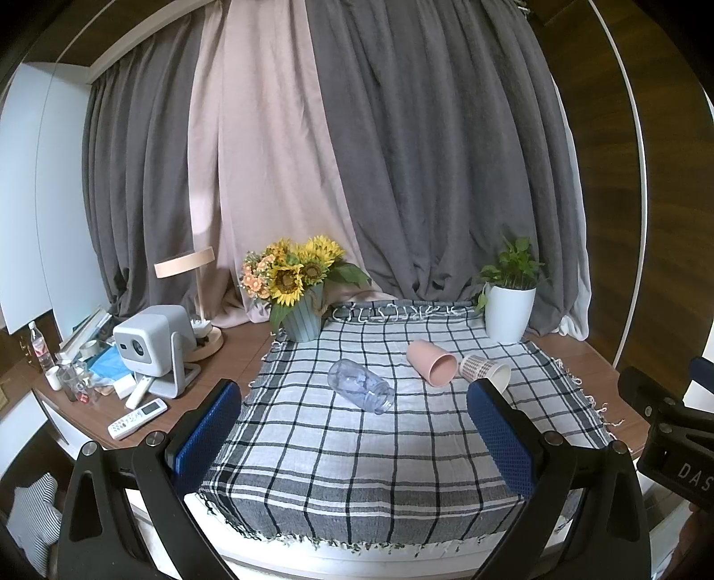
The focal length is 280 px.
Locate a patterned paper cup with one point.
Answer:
(485, 371)

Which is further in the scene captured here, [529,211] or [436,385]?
[529,211]

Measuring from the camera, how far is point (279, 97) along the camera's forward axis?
61.1cm

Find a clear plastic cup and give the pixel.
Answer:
(360, 386)

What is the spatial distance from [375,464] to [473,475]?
0.150 m

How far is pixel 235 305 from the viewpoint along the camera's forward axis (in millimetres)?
919

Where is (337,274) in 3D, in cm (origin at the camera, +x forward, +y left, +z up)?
(74.9, 4.5, 8.0)

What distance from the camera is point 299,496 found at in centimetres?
31.4

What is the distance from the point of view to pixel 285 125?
0.645m

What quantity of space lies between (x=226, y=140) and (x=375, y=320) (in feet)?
2.371

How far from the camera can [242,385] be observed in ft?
1.886

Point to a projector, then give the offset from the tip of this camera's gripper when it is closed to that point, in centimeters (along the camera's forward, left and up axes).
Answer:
(152, 343), offset (32.1, 41.6, -4.9)

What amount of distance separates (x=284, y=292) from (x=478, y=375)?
0.453 meters

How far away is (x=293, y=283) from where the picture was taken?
607 millimetres

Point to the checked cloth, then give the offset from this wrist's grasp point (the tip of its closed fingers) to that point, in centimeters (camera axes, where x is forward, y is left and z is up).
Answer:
(357, 446), offset (27.3, -0.6, -19.7)

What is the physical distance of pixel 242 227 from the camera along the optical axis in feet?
2.442

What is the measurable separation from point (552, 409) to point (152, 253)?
1.186m

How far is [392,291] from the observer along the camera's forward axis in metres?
0.871

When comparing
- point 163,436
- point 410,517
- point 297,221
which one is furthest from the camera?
point 297,221

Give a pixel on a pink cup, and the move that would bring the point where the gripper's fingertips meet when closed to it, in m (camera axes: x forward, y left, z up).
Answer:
(432,361), offset (0.381, -0.152, -0.079)

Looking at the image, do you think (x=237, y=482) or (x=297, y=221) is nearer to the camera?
(x=237, y=482)

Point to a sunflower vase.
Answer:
(302,285)

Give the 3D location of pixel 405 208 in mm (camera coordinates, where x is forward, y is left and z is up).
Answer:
(716, -141, 262)
